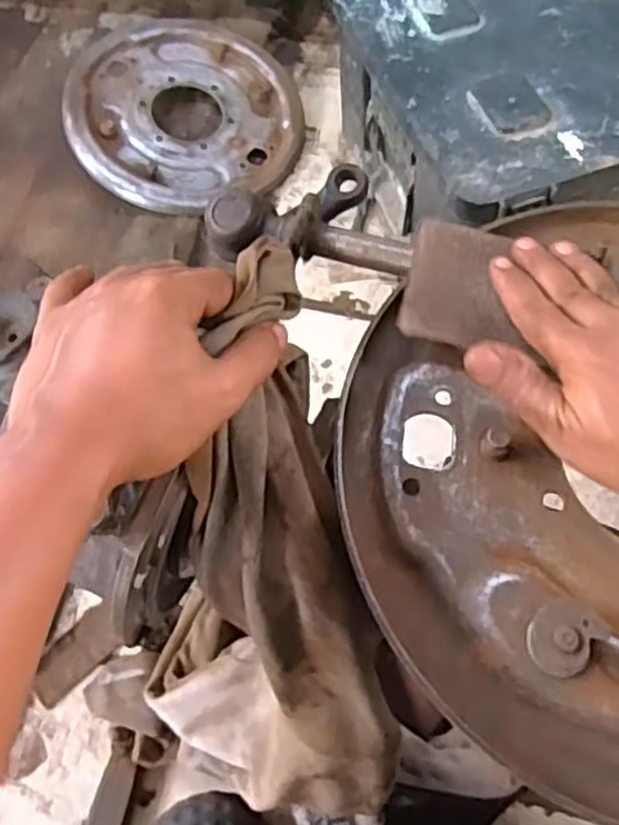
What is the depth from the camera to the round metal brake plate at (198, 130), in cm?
98.2
